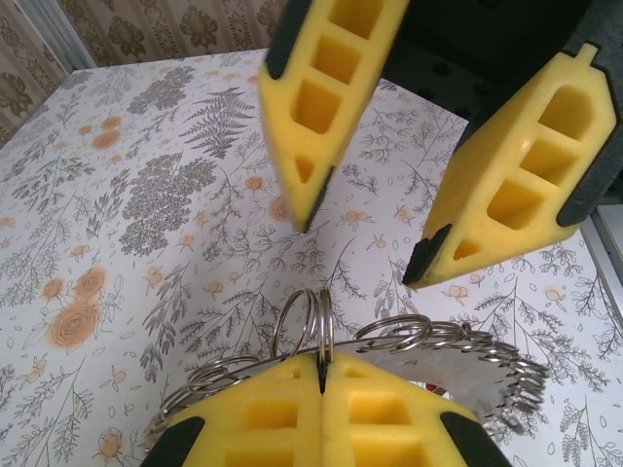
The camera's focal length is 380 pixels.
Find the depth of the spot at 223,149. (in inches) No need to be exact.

Estimated at 18 inches.

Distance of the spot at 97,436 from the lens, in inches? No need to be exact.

It's roughly 11 inches from the lens.

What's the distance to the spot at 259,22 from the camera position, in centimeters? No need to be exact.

It's roughly 63 centimeters from the lens.

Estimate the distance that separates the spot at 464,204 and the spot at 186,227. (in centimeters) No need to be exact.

34 centimeters

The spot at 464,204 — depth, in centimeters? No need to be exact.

Close to 9 centimeters.

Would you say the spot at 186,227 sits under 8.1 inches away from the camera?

No

